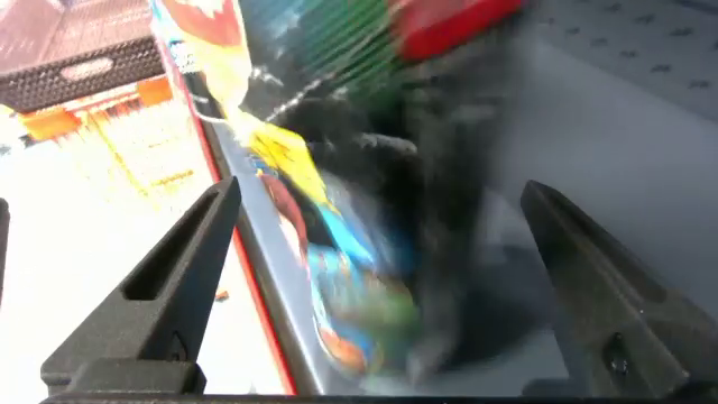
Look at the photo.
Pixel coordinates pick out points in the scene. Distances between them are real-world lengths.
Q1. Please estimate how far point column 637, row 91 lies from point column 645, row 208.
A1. roughly 3.8 in

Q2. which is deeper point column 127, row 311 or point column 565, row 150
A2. Point column 565, row 150 is the farther one.

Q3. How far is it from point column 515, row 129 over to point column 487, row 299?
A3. Roughly 5.5 in in a straight line.

